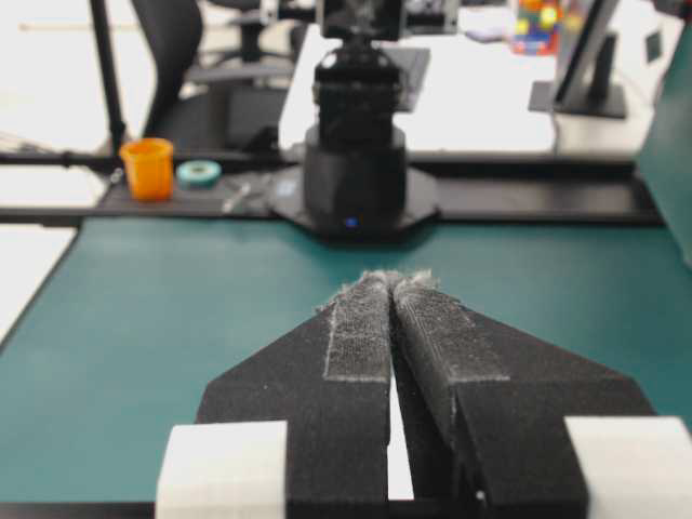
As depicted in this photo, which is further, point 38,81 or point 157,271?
point 38,81

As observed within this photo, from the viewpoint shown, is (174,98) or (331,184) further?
(174,98)

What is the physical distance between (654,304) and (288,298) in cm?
34.9

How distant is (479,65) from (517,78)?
0.10m

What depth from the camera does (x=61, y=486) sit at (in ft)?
1.55

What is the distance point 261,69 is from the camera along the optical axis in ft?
5.29

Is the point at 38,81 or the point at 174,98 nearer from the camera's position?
the point at 174,98

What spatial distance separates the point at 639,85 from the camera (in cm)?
128.9

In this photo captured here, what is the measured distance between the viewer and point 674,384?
22.45 inches

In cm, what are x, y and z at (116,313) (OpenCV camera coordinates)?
(-20.5, 4.0, 63.9)

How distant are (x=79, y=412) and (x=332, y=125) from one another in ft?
1.22

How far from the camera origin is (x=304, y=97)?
3.788 ft

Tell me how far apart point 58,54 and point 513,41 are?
2619mm

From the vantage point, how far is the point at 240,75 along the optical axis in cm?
159.6

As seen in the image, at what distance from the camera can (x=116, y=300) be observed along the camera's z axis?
2.153ft

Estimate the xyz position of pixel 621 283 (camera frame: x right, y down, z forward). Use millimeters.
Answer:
(278, 14, 699)

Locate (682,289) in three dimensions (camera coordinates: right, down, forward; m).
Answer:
(0.337, 0.020, 0.693)

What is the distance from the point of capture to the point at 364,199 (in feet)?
2.43

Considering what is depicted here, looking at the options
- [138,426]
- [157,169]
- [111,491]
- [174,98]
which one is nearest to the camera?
[111,491]

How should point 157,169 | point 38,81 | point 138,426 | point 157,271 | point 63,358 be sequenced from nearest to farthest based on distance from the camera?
point 138,426 < point 63,358 < point 157,271 < point 157,169 < point 38,81

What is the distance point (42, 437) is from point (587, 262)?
0.54 metres

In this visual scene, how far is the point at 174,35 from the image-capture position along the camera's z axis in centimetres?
158.6

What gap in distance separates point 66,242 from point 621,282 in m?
0.57
